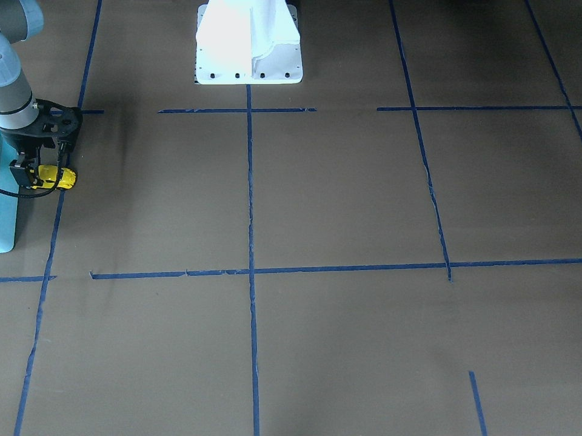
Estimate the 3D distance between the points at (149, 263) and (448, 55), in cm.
91.1
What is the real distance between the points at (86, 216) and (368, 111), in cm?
68.1
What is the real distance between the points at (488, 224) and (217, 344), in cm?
61.9
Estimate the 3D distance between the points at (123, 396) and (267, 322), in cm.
28.0
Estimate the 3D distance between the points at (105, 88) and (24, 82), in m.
0.369
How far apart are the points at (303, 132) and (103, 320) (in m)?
0.581
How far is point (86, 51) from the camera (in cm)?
104.8
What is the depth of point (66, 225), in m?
0.852
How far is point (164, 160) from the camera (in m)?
0.927
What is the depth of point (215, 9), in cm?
97.5
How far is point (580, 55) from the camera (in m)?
1.119
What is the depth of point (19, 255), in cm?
82.5
